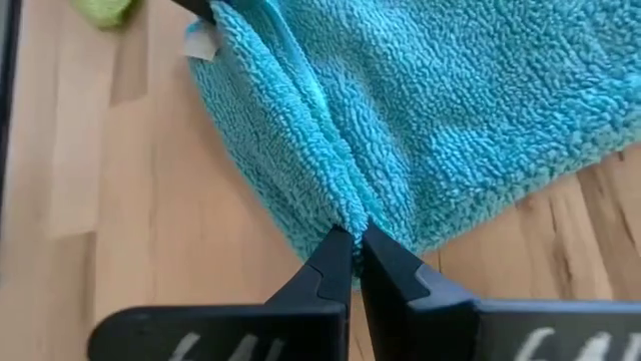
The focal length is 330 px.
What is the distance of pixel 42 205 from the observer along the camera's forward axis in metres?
0.198

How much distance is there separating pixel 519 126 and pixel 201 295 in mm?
146

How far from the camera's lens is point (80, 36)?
0.702 ft

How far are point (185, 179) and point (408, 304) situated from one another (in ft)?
0.438

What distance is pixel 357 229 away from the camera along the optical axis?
98 millimetres

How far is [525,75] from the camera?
0.116 metres

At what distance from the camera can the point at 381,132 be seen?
127 mm

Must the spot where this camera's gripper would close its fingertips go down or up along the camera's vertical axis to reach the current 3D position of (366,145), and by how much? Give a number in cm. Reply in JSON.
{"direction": "up", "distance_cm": 3.2}

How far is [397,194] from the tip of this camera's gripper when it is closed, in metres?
0.024

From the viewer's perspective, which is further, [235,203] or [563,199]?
[235,203]

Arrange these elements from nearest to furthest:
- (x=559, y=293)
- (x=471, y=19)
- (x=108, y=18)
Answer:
(x=559, y=293)
(x=471, y=19)
(x=108, y=18)

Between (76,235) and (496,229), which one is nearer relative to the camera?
(496,229)

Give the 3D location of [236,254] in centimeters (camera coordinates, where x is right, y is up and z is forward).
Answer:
(-3.7, -3.2, 14.3)

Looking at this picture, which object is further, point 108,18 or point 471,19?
point 108,18

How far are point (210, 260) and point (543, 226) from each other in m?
0.132

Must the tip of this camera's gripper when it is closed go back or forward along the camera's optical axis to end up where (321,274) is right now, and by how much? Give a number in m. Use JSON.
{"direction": "back", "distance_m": 0.040}

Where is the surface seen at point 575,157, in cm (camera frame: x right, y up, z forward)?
(8.3, 0.8, 10.4)

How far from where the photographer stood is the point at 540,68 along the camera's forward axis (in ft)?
0.376

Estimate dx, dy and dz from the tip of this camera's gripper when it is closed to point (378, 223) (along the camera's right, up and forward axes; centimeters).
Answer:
(0.9, 0.4, 0.3)

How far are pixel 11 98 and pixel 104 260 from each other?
159 millimetres

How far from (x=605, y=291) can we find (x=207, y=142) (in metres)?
0.163

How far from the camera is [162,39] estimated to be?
18.4 centimetres

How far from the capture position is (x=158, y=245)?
6.30 inches

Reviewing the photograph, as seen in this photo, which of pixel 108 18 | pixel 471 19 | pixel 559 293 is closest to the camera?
pixel 559 293

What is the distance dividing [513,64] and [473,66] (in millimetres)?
13

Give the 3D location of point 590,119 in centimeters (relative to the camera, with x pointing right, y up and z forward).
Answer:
(8.7, 2.0, 10.4)

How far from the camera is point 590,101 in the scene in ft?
0.347
